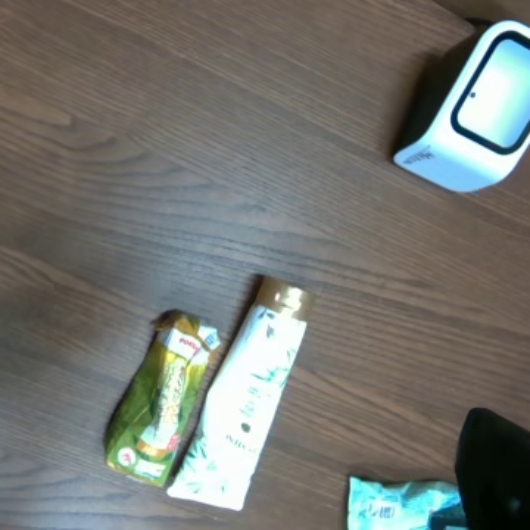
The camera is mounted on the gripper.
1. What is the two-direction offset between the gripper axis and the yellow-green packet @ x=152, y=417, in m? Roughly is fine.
It's 0.04 meters to the left and 0.20 meters down.
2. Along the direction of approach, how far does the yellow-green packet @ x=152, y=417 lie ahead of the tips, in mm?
217 millimeters along the approach axis.
